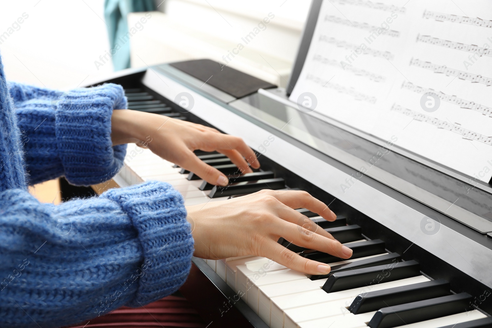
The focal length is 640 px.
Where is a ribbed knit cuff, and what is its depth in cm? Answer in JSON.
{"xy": [158, 236], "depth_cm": 51.6}
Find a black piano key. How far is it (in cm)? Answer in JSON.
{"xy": [371, 276], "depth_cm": 53.3}
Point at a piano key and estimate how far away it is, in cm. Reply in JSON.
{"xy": [399, 295], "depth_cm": 50.9}
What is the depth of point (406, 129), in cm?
64.6
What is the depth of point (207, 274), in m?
0.589
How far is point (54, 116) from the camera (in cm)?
69.6
